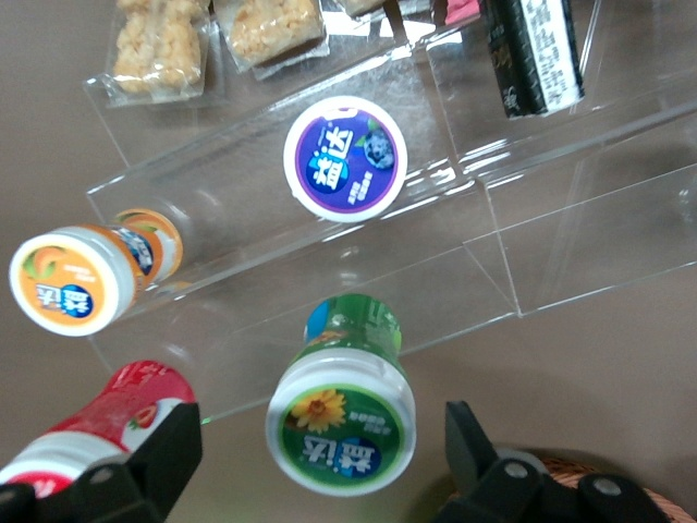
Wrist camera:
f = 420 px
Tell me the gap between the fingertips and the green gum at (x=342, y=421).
0.009 m

